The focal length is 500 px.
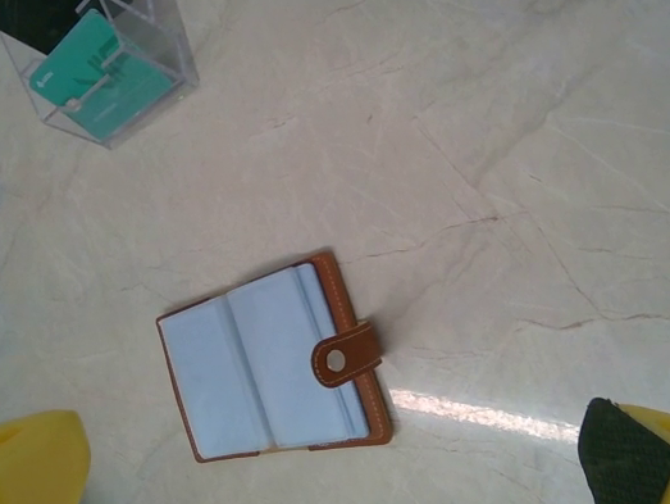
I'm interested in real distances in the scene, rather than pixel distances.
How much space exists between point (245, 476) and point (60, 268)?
24.3 cm

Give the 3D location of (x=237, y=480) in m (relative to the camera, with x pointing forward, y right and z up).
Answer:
(0.339, -0.066, -0.154)

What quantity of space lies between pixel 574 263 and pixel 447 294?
56mm

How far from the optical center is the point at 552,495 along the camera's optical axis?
22.0 centimetres

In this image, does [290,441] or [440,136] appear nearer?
[440,136]

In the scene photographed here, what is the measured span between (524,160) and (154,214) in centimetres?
24.7

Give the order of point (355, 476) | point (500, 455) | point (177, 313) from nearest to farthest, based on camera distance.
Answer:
point (500, 455) → point (355, 476) → point (177, 313)

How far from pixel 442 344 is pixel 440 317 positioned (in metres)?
0.01

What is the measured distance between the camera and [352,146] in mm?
249

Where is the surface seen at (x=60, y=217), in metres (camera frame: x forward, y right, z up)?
(0.418, -0.231, 0.029)

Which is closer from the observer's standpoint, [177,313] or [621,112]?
[621,112]

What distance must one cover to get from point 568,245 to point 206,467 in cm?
28.7

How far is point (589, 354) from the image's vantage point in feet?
0.67

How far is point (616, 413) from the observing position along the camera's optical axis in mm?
84

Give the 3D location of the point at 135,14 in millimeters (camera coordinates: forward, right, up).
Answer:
(290, -118, 139)

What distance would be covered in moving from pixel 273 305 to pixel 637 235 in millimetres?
178

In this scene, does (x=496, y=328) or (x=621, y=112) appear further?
(x=496, y=328)

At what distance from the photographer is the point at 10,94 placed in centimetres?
43.5

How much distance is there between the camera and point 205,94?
301 mm

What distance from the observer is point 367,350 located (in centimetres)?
24.1

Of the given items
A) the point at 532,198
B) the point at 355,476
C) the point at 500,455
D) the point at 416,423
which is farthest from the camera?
the point at 355,476

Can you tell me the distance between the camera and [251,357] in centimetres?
29.7

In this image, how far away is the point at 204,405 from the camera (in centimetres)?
32.7
